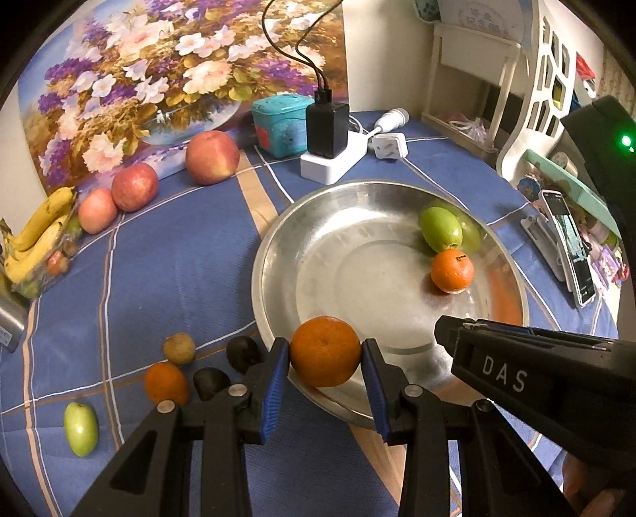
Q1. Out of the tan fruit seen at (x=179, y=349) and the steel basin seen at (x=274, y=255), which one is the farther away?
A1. steel basin

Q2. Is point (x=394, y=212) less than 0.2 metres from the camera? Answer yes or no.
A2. no

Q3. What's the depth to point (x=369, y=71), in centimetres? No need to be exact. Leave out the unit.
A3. 39

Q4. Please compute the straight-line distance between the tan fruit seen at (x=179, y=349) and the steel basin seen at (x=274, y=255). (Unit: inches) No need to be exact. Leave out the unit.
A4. 4

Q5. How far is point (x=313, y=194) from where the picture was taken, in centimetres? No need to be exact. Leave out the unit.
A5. 23

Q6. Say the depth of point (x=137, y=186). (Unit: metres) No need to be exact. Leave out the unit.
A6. 0.25

